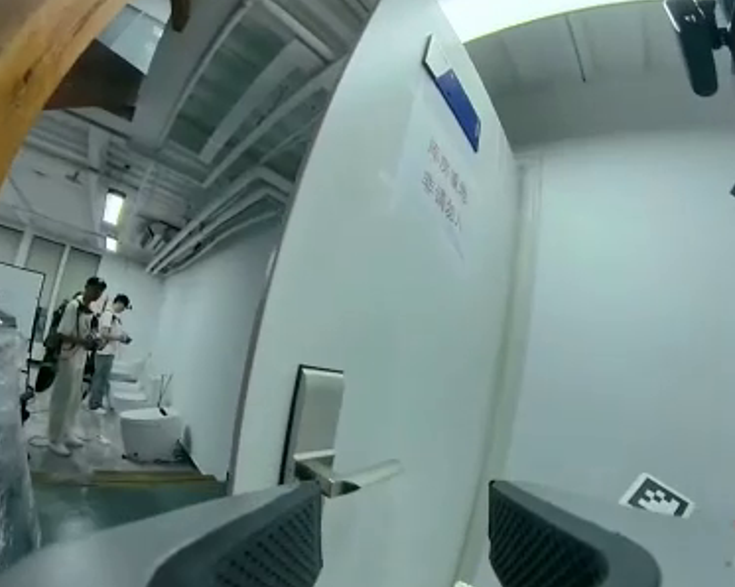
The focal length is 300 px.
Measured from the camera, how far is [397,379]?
1.540 feet

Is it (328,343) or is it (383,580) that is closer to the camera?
(328,343)

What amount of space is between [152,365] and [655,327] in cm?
529.5

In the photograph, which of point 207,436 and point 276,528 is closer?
point 276,528

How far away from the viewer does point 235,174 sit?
2642 millimetres

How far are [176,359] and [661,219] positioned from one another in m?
4.705

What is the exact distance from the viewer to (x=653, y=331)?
0.663 m

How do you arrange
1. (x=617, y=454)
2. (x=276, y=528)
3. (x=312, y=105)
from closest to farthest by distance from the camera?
(x=276, y=528) < (x=617, y=454) < (x=312, y=105)

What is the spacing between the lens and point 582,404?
2.408 ft

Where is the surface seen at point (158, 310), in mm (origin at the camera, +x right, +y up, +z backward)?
(-3091, -159, -4034)

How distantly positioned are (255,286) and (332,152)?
8.222ft

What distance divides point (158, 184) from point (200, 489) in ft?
9.411

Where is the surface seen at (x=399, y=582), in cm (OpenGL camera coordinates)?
(5.1, -63.3, -47.1)

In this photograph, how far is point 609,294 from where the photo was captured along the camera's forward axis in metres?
0.782

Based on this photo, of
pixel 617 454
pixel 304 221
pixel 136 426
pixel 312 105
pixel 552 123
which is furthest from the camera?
pixel 136 426

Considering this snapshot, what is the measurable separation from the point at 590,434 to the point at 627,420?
0.124 metres

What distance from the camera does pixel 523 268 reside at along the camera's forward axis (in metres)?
0.993

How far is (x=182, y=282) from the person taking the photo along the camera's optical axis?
4.155 m

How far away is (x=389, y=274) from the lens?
45.5cm

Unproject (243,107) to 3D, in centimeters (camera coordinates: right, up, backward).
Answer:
(-77.9, 116.4, -170.7)

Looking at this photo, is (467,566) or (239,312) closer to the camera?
(467,566)

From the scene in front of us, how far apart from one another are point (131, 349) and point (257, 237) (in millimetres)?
2685

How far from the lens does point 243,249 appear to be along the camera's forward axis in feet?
10.068
